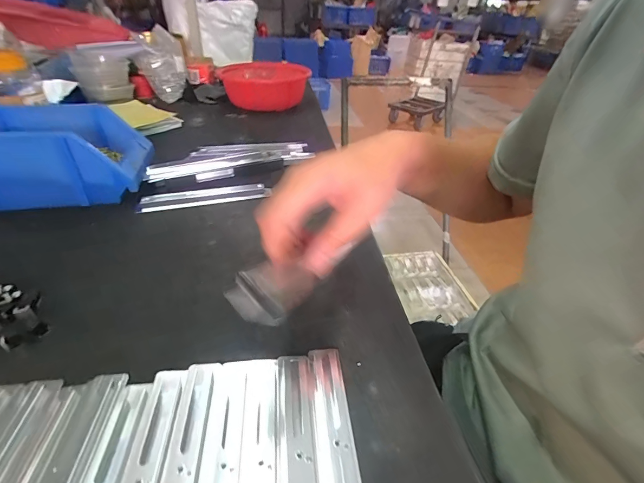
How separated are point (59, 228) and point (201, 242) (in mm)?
194

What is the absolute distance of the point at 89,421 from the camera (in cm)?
25.0

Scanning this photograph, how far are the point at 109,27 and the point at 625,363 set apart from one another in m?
1.24

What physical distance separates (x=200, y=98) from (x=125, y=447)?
3.143 feet

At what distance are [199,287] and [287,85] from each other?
0.69 meters

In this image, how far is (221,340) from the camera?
0.32 m

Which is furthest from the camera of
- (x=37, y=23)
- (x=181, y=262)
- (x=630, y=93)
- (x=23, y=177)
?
(x=37, y=23)

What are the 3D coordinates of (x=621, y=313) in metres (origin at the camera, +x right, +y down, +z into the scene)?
(0.173, 0.042, 0.194)

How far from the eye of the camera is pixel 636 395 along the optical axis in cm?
19.6

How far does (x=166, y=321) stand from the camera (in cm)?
34.7

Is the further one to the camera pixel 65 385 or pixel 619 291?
pixel 65 385

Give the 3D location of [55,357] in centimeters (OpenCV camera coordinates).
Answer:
(-24.0, 10.4, 30.2)

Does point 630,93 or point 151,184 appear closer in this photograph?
point 630,93

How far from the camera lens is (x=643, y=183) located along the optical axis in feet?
0.61

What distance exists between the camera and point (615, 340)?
0.20 meters

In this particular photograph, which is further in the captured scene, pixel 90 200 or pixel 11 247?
pixel 90 200

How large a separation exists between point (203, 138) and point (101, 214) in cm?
40.6

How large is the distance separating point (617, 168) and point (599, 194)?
17mm

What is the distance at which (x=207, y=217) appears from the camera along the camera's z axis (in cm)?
50.1

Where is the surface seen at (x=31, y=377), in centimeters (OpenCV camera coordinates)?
(-24.7, 11.5, 28.5)

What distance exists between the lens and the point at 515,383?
314 mm

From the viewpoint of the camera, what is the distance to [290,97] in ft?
3.01

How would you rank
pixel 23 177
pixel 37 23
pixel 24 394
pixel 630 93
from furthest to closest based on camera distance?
pixel 37 23 → pixel 23 177 → pixel 24 394 → pixel 630 93
